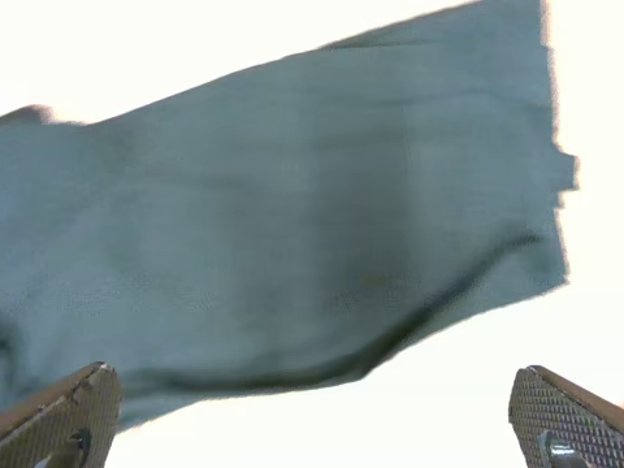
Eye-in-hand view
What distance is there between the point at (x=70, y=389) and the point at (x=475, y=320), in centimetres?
29.6 cm or so.

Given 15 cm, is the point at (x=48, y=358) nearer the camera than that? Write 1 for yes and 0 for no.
0

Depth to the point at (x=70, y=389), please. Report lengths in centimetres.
The depth is 7.8 cm.

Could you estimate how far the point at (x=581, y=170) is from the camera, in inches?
Roughly 12.3 in.

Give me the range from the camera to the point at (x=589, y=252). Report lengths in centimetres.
Somewhere near 31.8 cm.

